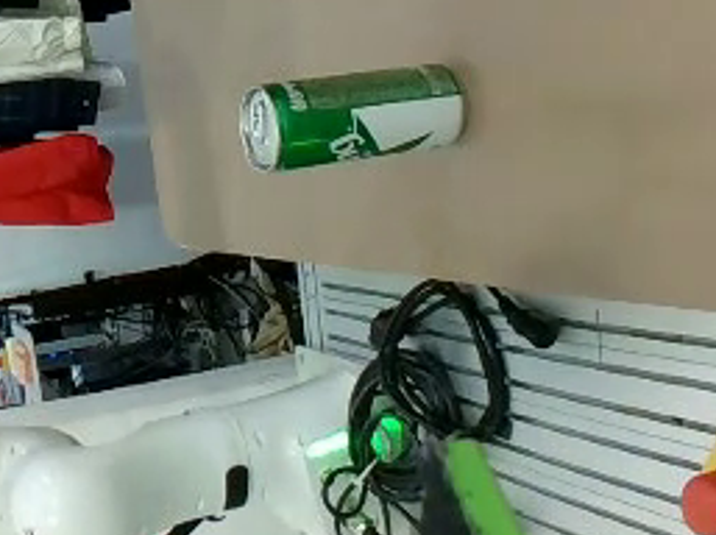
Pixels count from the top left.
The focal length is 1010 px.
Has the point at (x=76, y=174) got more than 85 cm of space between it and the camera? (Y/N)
Y
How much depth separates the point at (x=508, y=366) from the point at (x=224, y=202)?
about 13 cm
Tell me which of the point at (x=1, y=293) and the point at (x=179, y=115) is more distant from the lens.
the point at (x=1, y=293)
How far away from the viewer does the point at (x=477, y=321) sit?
about 87 cm
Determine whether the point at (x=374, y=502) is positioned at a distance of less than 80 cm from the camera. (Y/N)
N
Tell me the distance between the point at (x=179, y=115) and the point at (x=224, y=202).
about 14 cm
